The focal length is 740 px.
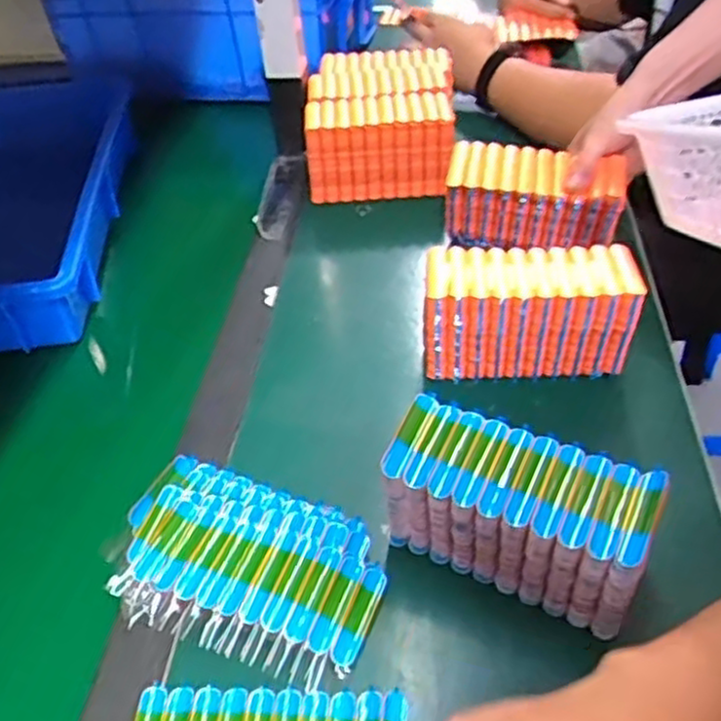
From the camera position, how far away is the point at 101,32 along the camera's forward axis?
100.3cm

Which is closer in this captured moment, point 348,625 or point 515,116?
point 348,625

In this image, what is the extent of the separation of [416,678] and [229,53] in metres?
0.84

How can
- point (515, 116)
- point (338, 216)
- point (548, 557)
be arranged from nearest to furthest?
point (548, 557) → point (338, 216) → point (515, 116)

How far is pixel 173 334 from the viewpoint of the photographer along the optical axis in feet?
2.65

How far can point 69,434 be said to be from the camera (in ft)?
2.48

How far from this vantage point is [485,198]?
2.238 feet

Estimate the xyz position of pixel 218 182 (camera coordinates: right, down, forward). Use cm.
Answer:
(-17.8, -22.4, 93.2)

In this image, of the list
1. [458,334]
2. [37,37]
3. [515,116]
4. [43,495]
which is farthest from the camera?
[37,37]

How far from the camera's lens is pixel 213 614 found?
0.45 metres

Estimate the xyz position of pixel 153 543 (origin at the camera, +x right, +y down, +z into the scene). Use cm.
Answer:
(-13.6, 12.0, 48.6)

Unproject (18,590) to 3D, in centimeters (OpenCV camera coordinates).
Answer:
(-34.0, 22.9, 73.4)

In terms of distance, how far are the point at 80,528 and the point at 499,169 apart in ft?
1.80

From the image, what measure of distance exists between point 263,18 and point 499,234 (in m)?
0.35

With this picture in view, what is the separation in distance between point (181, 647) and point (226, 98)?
799 millimetres

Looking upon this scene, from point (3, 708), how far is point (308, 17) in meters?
0.84

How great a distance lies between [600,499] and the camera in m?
0.42

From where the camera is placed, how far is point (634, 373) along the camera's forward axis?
61.7 cm

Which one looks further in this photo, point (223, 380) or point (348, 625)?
point (223, 380)

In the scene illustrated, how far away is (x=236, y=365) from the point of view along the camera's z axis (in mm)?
675

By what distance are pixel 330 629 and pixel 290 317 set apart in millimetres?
312

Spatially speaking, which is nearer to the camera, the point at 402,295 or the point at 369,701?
the point at 369,701

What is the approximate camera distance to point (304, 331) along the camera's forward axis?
663mm
